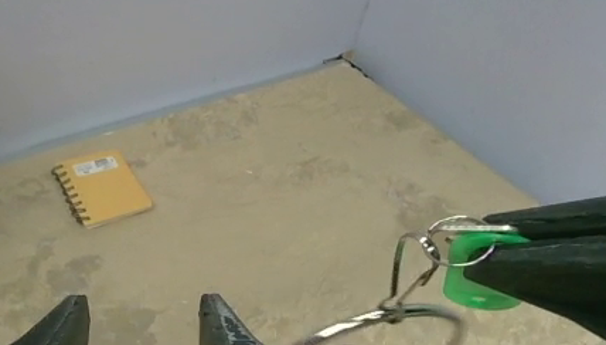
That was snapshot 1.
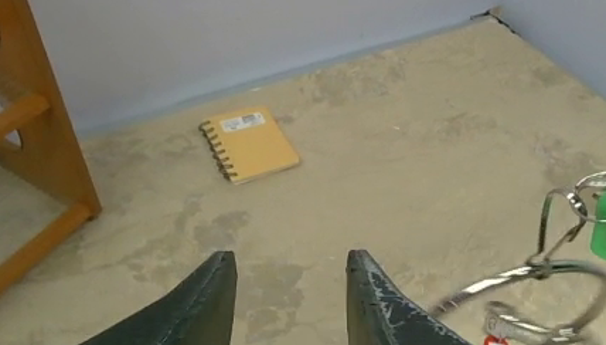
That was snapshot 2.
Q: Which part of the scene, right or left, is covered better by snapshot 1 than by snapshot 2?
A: right
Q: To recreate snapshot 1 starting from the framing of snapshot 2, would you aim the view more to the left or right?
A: right
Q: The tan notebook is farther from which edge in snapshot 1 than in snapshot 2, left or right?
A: right
